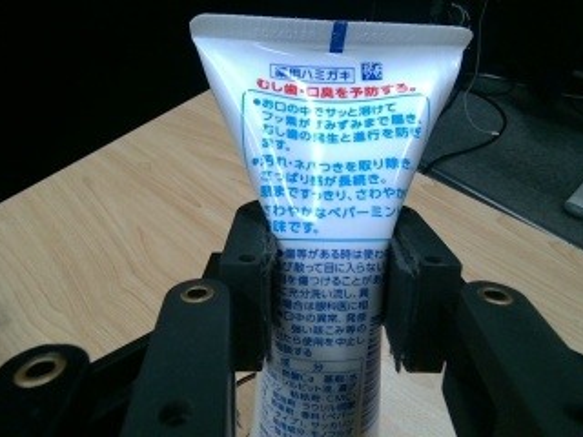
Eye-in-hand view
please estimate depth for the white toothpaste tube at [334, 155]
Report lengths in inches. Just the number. 3
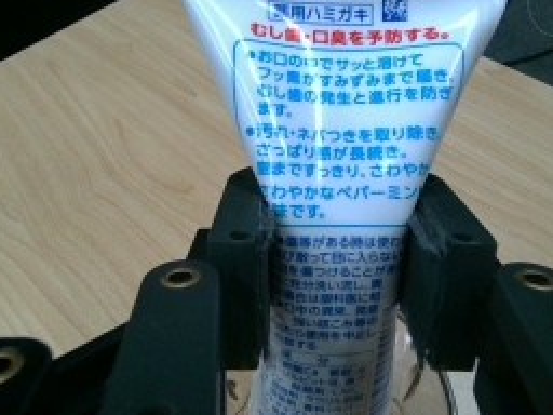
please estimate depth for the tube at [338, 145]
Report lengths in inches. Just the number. 3
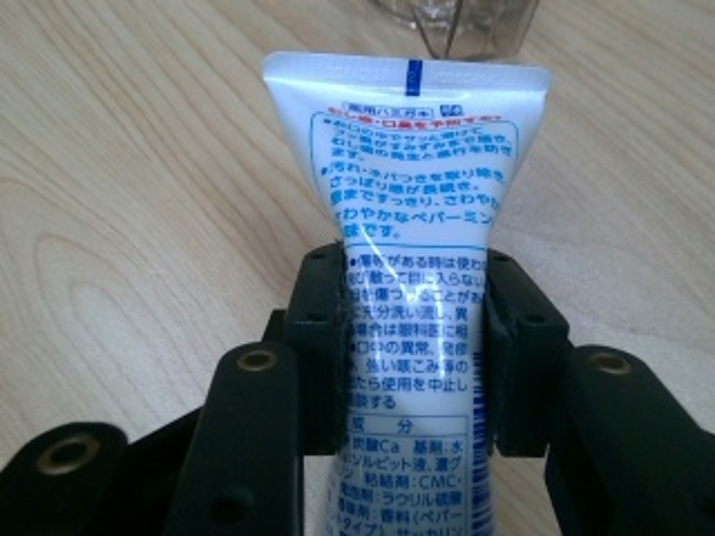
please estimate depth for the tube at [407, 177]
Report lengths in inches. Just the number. 4
